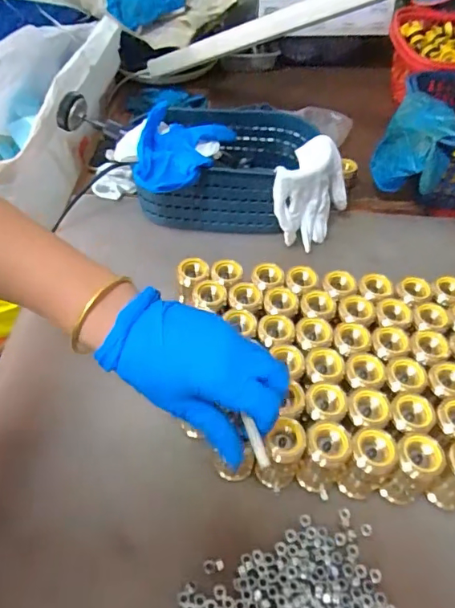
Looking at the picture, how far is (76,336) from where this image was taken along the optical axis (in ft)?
1.033

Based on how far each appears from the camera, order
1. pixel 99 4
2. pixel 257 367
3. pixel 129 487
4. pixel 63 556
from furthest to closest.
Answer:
pixel 99 4
pixel 129 487
pixel 63 556
pixel 257 367

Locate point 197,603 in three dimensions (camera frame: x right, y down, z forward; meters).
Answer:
(-0.021, 0.199, 0.333)

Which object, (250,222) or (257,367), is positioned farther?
(250,222)

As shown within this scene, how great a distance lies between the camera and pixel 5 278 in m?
0.334

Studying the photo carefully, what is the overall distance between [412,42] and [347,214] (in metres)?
0.278

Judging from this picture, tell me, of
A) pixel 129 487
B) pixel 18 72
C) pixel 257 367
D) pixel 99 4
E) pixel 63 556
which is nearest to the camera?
pixel 257 367

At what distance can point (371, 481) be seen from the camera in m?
0.367

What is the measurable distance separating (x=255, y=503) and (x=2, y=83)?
608 millimetres

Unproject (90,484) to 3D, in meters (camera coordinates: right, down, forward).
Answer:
(-0.109, 0.142, 0.382)

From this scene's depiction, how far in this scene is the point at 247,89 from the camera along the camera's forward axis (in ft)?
2.901

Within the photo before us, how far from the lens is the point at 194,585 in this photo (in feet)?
1.113

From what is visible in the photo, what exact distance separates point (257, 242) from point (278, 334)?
0.180 meters

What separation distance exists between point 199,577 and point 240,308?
205 mm

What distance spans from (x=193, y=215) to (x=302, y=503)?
1.061 feet

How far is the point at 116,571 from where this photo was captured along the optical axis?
345mm

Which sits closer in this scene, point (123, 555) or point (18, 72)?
point (123, 555)

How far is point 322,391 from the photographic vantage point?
380 millimetres

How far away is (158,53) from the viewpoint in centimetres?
72.6

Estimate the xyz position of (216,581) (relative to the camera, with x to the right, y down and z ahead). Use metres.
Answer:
(-0.008, 0.190, 0.342)

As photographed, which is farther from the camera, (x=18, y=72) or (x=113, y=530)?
(x=18, y=72)

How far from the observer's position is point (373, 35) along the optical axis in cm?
77.7

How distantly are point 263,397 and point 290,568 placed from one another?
131 mm
